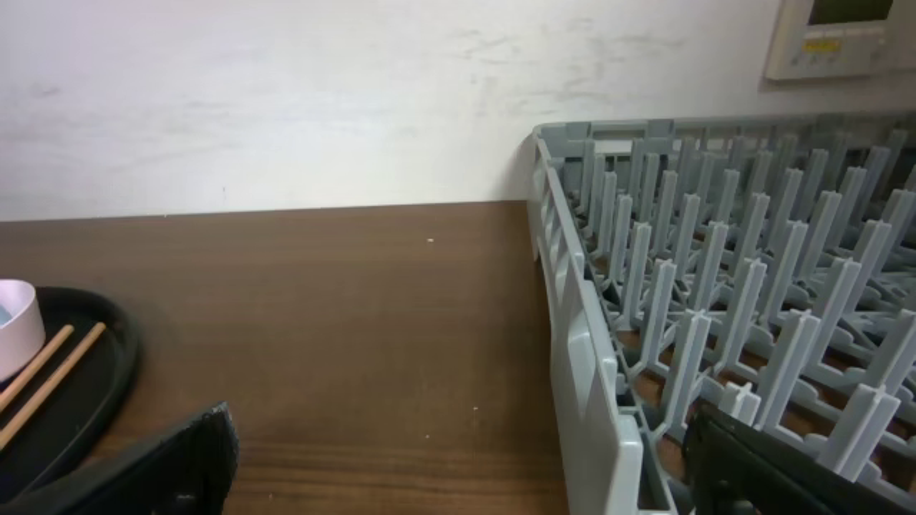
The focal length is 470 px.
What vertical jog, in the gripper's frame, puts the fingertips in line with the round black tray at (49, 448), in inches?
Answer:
7 inches down
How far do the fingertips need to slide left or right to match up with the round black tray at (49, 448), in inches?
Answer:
10 inches to the left
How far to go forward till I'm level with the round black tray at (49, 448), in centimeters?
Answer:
~15 centimeters
